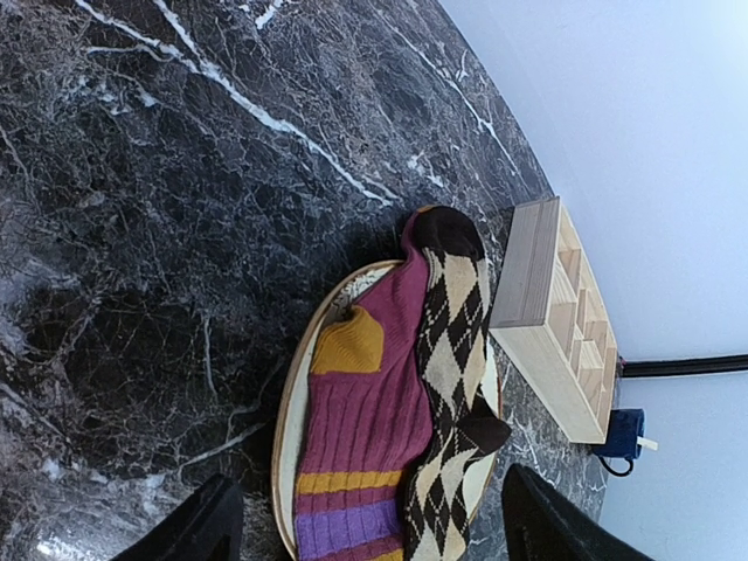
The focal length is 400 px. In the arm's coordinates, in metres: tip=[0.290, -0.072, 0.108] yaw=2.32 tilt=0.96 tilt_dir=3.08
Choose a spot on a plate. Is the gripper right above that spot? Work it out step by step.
Plate: pixel (292, 410)
Going straight down, the gripper lands at: (208, 431)
Offset right in the image ≈ 0.030 m
Offset up in the image ≈ 0.010 m
Image right, in the arm's axes = (cos(yaw), sin(yaw)) = (cos(2.32), sin(2.32)) = (-0.681, 0.732)
Image up, in the arm's axes = (-sin(yaw), cos(yaw)) = (-0.732, -0.681)
Move = offset right × image right + offset up × image up = 0.030 × (-0.681, 0.732) + 0.010 × (-0.732, -0.681) = (-0.028, 0.015) m
Target = tip + move = (0.290, -0.072) + (-0.028, 0.015) = (0.262, -0.057) m
Length of the move = √((-0.028)² + 0.015²) = 0.032 m
Lined up (within 0.02 m)? 0.032 ≥ 0.02, so no
